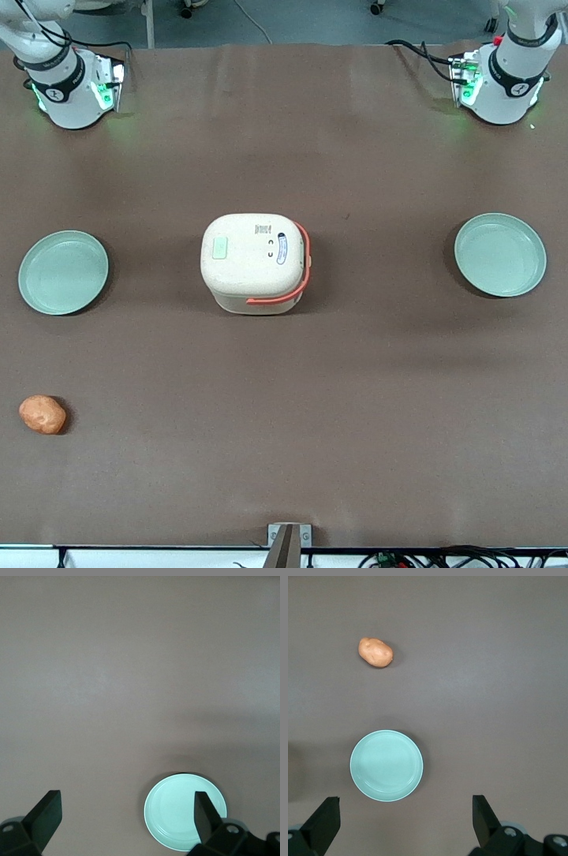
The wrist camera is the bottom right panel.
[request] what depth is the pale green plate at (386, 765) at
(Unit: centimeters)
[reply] Maybe 62.5 cm.
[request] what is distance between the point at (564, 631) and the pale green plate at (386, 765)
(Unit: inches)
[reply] roughly 24.3 in
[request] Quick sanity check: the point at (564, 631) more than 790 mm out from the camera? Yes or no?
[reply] no
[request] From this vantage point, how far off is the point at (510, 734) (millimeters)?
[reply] Approximately 635 mm.
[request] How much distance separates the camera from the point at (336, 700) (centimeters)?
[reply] About 61.9 cm.
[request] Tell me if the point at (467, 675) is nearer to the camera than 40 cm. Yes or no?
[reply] no
